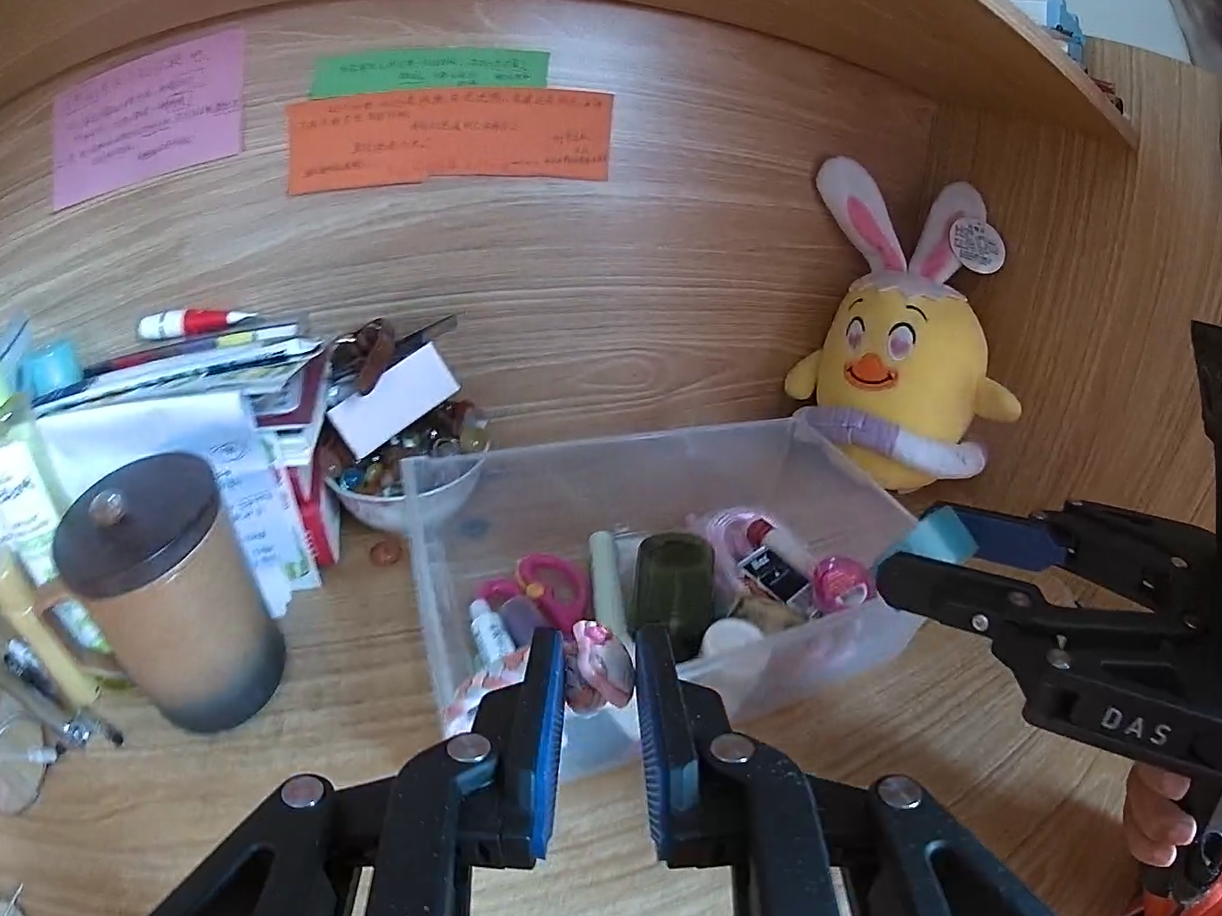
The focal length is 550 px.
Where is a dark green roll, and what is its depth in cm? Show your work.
Position in the image: (675, 581)
Endpoints: (633, 591), (715, 601)
Size in the image = √((715 - 633)² + (601 - 591)²) = 83 px
Real size ≈ 4.1 cm
Depth = focal length × real size / size in the image = 550 × 4.1 / 83 = 27.2 cm
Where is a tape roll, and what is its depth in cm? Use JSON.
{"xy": [942, 536], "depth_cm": 15.5}
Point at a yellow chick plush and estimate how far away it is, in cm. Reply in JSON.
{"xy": [898, 385], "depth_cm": 35.5}
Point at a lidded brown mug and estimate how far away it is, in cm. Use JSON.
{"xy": [176, 590], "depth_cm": 16.2}
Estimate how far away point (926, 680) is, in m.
0.269
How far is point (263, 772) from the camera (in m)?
0.197
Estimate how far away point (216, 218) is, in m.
0.239
